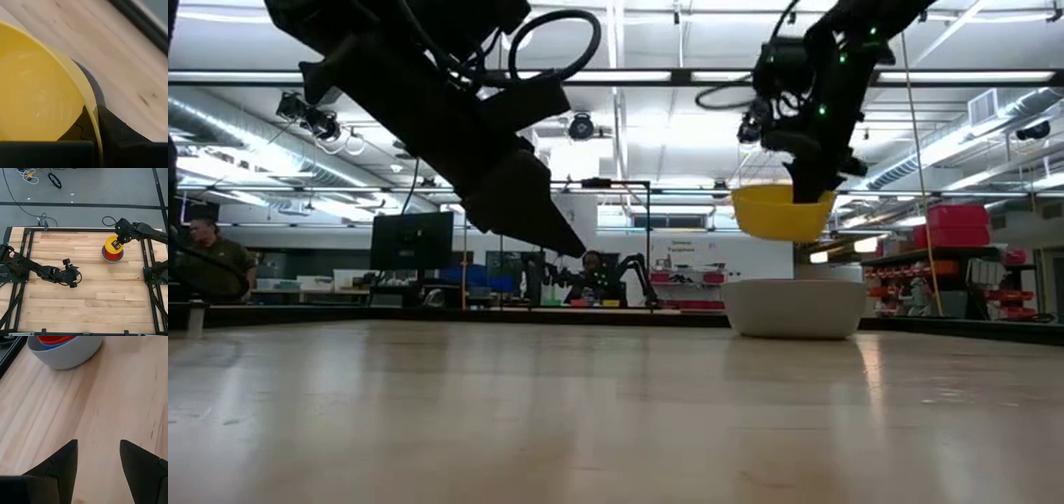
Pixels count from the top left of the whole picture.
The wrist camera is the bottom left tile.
According to the wrist camera, the grey bowl near x=66, y=352 sits relative to the claw's center line at 3.1 inches up.
The horizontal offset in the image from the tool tip to the grey bowl near x=66, y=352 is 1.8 inches left.
For the fingertips to be even with the grey bowl near x=66, y=352, the arm must advance 7.7 inches.
